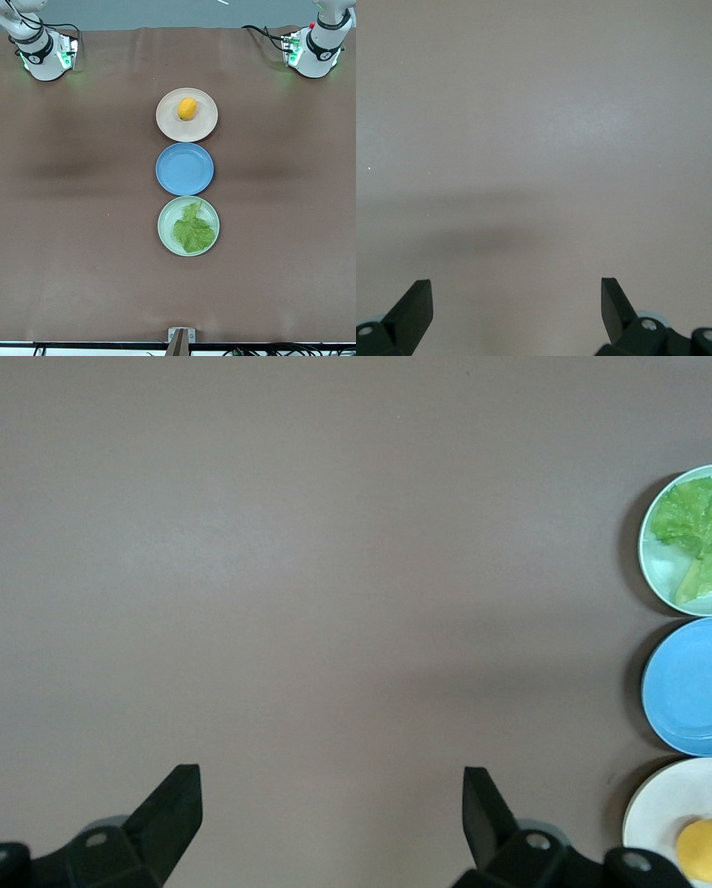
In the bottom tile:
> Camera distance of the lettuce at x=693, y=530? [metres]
about 0.582 m
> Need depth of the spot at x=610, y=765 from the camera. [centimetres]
about 63.7 cm
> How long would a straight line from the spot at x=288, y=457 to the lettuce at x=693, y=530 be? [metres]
about 0.549 m
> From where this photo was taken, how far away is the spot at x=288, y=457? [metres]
about 0.591 m
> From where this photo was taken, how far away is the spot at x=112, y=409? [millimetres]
about 584 mm
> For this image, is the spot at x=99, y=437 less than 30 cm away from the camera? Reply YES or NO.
NO
